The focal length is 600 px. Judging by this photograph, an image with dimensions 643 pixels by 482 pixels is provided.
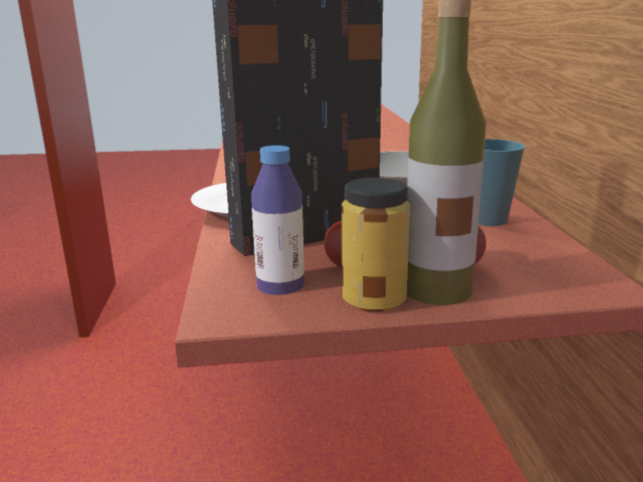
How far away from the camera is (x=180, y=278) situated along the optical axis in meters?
2.663

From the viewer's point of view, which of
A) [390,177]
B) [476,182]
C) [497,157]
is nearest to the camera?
[476,182]

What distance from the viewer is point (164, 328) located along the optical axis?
2.243 metres

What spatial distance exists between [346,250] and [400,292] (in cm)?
7.1

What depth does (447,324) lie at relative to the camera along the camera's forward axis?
23.27 inches

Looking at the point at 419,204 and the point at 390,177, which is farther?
the point at 390,177

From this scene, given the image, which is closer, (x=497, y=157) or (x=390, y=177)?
(x=497, y=157)

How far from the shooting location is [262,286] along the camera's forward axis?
0.657 meters

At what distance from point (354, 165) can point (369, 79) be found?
111 millimetres

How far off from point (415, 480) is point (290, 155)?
1060mm

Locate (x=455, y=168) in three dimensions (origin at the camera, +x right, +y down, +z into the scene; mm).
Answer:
(129, -70, 569)

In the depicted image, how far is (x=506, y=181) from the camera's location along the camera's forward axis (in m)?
0.821

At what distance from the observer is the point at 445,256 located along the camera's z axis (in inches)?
23.68

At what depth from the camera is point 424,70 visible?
219.3cm

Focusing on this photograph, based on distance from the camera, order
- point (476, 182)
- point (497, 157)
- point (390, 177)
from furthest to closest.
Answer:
point (390, 177)
point (497, 157)
point (476, 182)

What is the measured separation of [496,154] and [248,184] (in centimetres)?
33.8

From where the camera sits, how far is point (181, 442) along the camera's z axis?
1.648 m

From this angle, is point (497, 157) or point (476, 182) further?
point (497, 157)

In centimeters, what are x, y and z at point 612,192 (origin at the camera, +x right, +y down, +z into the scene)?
(52.0, -8.7, 103.8)

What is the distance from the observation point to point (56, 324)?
2290mm

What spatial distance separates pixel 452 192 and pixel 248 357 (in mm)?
255

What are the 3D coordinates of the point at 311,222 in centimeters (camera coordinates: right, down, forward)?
(-1.2, -2.5, 78.8)

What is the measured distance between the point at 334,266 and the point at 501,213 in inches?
11.05
